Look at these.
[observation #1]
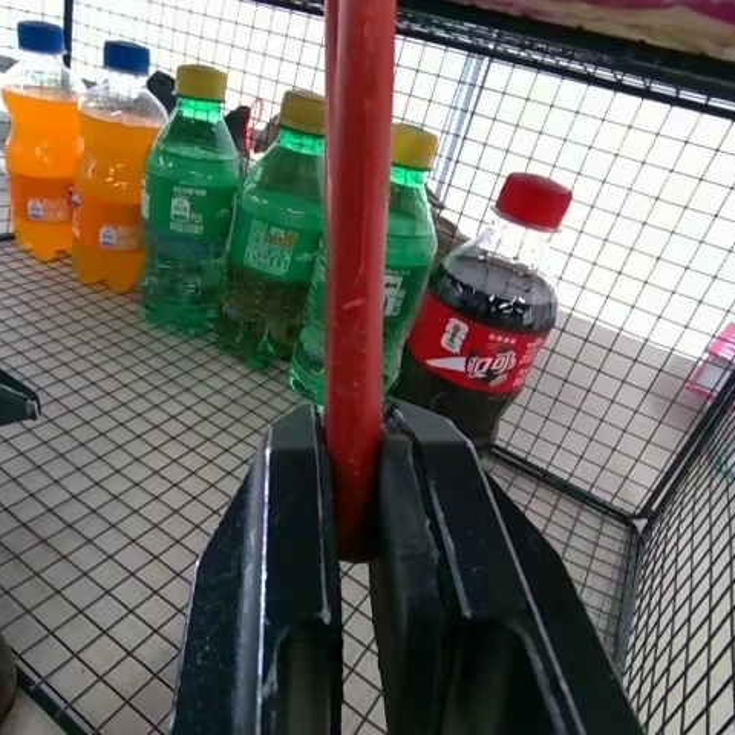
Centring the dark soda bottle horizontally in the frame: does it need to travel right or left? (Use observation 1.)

left

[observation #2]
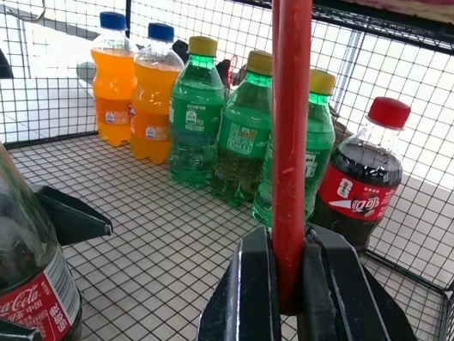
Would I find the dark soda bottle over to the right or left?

right

